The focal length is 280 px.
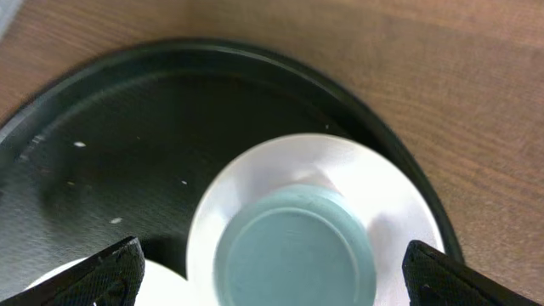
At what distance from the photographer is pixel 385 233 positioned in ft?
0.44

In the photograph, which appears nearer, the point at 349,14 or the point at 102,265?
the point at 102,265

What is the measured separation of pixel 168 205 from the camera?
19.9 centimetres

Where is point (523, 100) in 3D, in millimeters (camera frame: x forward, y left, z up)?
(177, -164, 33)

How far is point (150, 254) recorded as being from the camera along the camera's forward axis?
19.4cm

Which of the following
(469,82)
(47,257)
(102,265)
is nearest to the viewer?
(102,265)

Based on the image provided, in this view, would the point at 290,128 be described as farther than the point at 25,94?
No

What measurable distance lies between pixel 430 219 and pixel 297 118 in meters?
0.10

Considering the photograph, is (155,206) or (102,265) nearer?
(102,265)

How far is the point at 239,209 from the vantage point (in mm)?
147

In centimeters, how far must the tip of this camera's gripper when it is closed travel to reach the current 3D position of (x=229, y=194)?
5.8

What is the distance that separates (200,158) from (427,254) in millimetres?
158

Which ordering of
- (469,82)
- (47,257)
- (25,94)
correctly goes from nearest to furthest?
1. (469,82)
2. (47,257)
3. (25,94)

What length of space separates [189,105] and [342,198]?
135 millimetres

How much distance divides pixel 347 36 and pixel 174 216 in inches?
7.19

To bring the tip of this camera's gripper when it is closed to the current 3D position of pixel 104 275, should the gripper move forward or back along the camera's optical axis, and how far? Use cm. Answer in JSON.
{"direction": "back", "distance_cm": 2.0}

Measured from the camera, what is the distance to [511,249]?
162 mm

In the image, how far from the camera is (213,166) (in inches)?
7.85

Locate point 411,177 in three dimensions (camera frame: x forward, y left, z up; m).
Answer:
(0.162, -0.084, -0.015)

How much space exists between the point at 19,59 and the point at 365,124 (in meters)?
0.31

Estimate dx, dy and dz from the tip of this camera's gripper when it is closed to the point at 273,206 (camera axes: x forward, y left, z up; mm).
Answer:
(49, -2, 7)

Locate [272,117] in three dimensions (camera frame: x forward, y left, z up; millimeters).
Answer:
(199, -2, 25)

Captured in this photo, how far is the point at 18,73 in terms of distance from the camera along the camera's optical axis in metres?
0.25

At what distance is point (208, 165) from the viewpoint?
20.0cm

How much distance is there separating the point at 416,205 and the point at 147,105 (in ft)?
0.65

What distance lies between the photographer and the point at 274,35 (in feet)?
0.70

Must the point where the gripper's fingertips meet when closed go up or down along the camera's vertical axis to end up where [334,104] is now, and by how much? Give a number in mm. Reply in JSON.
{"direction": "up", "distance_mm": 66}
